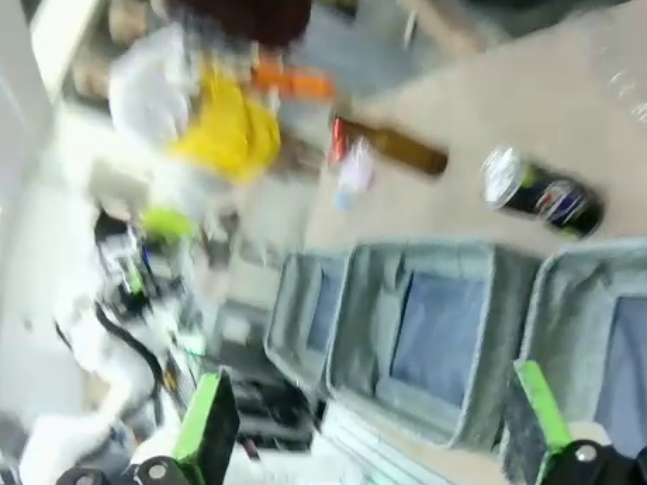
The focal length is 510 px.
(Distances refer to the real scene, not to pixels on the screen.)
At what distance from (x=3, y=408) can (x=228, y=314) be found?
405.2 cm

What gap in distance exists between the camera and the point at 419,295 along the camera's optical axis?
27.66 inches

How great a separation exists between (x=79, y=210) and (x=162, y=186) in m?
1.008

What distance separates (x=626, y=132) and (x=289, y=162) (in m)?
2.239

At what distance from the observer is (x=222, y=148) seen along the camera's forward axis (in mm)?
2468

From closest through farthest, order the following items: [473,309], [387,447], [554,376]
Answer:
[554,376] → [473,309] → [387,447]

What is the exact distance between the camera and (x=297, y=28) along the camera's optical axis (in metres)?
2.034

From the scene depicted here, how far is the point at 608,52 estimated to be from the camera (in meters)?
0.504

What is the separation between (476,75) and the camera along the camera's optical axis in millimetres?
739

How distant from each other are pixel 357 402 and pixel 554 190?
14.31 inches

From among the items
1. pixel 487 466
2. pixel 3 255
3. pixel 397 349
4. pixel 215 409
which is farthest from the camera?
pixel 3 255

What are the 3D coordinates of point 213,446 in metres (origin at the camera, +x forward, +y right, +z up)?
(0.128, -0.030, -0.055)

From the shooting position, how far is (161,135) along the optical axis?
2.415 metres

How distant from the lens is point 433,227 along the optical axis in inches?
29.18

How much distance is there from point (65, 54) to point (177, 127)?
3.803 metres

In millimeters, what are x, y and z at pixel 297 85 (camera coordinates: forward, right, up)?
(3004, -165, 958)

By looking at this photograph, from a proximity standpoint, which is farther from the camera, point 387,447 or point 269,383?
point 269,383

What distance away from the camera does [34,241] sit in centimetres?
490.2

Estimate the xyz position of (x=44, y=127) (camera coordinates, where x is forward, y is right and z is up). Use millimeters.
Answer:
(4974, -3099, 1266)

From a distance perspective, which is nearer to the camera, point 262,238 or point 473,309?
point 473,309

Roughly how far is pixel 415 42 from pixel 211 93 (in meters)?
1.266

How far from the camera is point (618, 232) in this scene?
0.445 m

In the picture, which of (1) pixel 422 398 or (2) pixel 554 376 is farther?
(1) pixel 422 398
